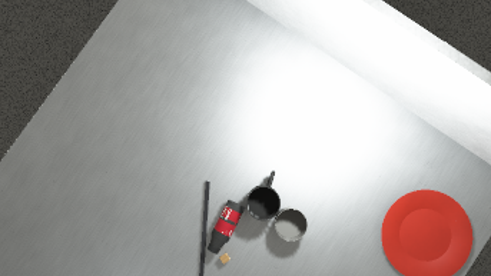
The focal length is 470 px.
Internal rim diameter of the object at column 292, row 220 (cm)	7.5
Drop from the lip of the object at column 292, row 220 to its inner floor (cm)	5.2
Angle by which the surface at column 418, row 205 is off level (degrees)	13
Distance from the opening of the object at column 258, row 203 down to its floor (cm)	6.5
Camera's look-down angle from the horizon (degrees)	86
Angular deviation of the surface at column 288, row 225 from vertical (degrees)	90
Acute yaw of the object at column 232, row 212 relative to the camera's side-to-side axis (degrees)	63
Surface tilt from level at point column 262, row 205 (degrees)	0
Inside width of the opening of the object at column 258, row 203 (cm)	7.6
